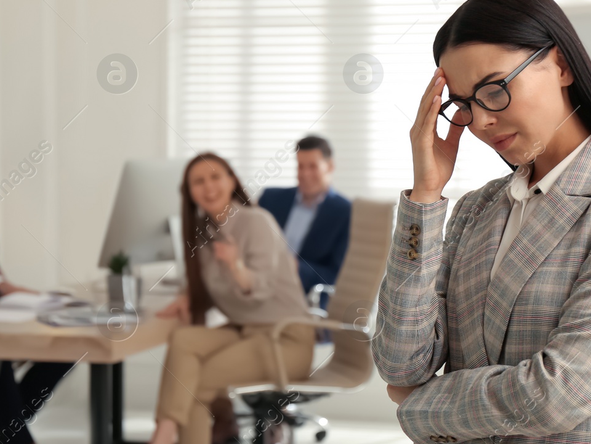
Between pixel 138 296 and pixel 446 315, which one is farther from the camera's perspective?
pixel 138 296

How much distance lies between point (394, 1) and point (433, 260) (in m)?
2.37

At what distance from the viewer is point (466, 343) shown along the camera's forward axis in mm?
1163

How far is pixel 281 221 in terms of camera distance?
3.24 metres

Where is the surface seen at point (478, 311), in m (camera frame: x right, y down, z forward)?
(0.24, 0.12, 1.15)

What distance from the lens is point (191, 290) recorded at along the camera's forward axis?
323 centimetres

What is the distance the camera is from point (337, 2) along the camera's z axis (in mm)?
3334

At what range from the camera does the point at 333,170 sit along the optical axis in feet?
10.9

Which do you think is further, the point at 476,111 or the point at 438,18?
the point at 438,18

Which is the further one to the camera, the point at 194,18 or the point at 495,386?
the point at 194,18

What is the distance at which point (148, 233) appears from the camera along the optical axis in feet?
10.8

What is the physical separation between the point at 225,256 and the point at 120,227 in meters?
0.46

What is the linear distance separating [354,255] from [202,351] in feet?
2.26

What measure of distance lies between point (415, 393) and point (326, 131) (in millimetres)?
2280

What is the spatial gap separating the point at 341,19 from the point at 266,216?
0.85 m

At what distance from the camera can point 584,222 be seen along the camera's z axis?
1077 millimetres

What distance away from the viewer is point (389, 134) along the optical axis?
3.36 meters

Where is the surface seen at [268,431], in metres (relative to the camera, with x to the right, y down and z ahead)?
(-0.11, 0.82, 3.31)

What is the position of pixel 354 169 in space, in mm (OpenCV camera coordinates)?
(235, -210, 3342)

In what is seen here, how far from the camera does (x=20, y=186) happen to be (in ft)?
11.1

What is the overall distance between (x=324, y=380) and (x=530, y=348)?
2113mm
